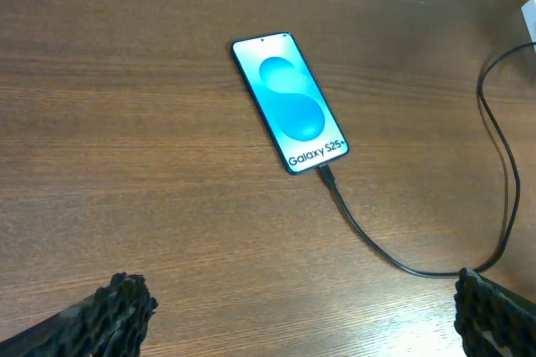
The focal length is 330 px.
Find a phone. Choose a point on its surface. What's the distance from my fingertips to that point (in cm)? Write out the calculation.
Where the fingertips would meet: pixel (302, 292), depth ~ 9.5 cm
Phone: pixel (310, 142), depth ~ 33.4 cm
Forward = object depth - fingertip depth = 33.4 - 9.5 = 23.9 cm
Right of the fingertips ~ 0.6 cm
Down from the fingertips ~ -6.9 cm
Total distance = sqrt(forward**2 + right**2 + down**2) = sqrt(23.9**2 + 0.6**2 + (-6.9)**2) = 24.9 cm
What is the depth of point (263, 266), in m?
0.29
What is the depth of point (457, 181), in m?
0.40
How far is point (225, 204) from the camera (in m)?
0.30
